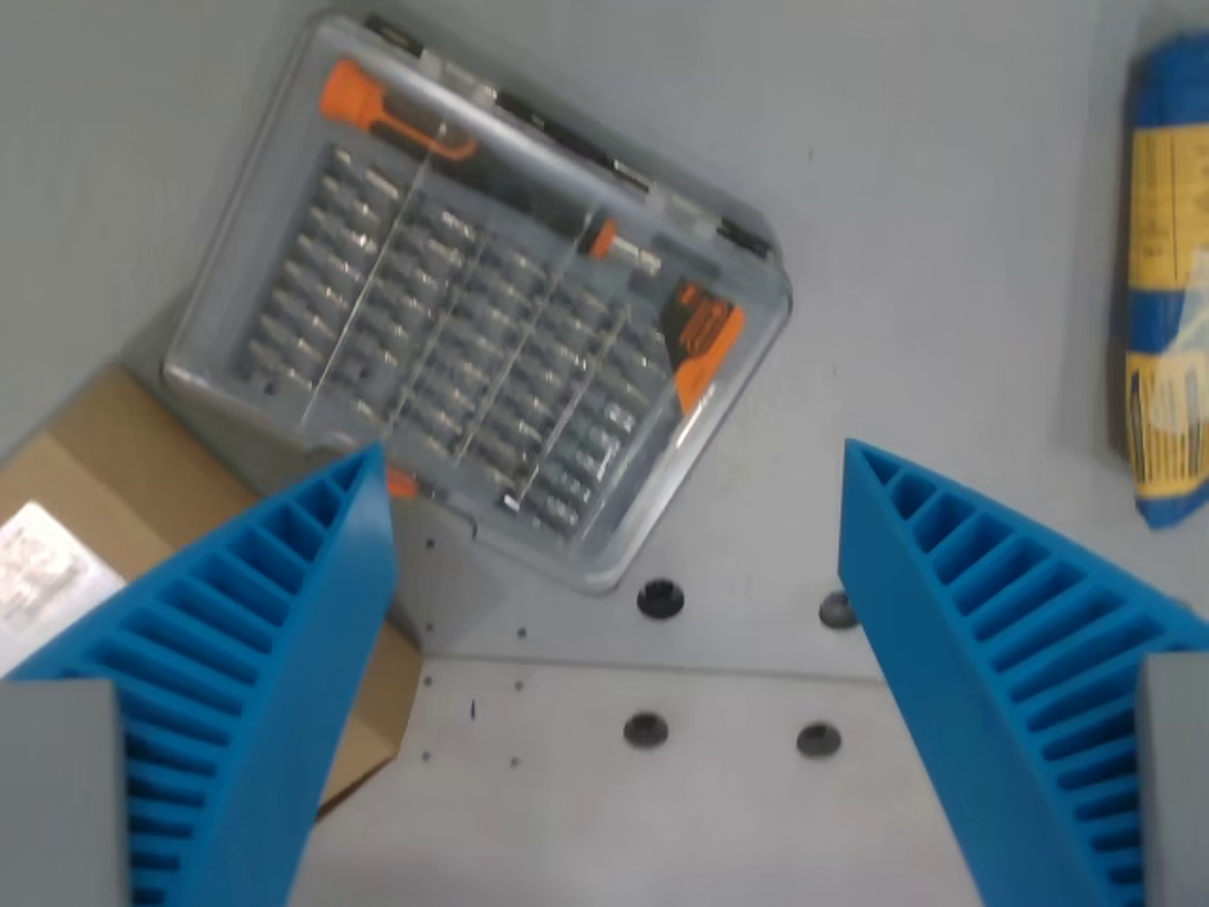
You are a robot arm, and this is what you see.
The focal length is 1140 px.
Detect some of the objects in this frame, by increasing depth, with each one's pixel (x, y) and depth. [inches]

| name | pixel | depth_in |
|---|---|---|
| brown cardboard box | [114, 465] | 14.2 |
| blue and yellow package | [1168, 339] | 14.5 |
| clear plastic screwdriver bit set | [539, 333] | 14.7 |

